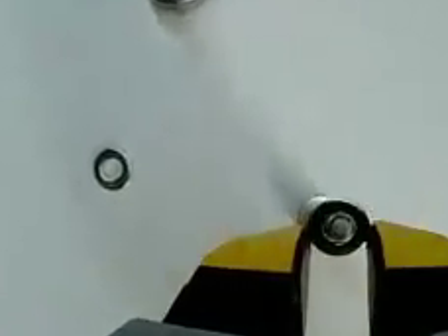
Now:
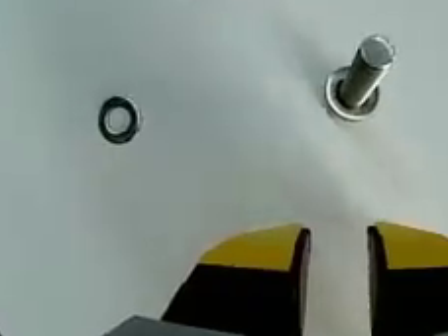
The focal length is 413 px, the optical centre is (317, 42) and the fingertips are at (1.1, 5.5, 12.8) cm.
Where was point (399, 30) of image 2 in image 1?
[374, 105]
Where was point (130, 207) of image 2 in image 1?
[119, 243]
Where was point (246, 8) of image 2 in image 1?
[231, 83]
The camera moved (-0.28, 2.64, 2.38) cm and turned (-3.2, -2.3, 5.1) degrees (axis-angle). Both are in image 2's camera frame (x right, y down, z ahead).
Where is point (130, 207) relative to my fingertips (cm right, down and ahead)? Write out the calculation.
Same point in image 1: (119, 243)
Lens distortion: too large to triangulate
Depth ≈ 14.1 cm
Right of the camera ≈ -7.3 cm
Down from the camera ≈ 6.5 cm
Offset = (right, down, depth) - fingertips = (-7.3, 6.5, 14.1) - (1.1, 5.5, 12.8) = (-8.4, 1.0, 1.3) cm
Between the fingers? no
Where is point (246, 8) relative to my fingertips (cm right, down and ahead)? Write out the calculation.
Same point in image 1: (231, 83)
Lens distortion: small
Corrected for the turn = (231, 83) rotated by (3.2, 2.3, -5.1) degrees = (251, 66)
Parallax in y = 66 - 8 = 58 px
Pixels from centre = 66 - 42 = 24 px
Depth = (focal length * move down - pixels from centre * move ahead) / parallax = (413 * 2.64 - 24 * 2.38) / 58 = (1090.32 - 57.12) / 58 = 1033.2 / 58 = 17.8 cm
Right of the camera = (x - centre x) * depth / focal length = (246 - 317) * 17.8 / 413 = -3.1 cm
Down from the camera = (y - centre y) * depth / focal length = (8 - 42) * 17.8 / 413 = -1.5 cm
Offset = (right, down, depth) - fingertips = (-3.1, -1.5, 17.8) - (1.1, 5.5, 12.8) = (-4.2, -7.0, 5.0) cm
Between the fingers? no
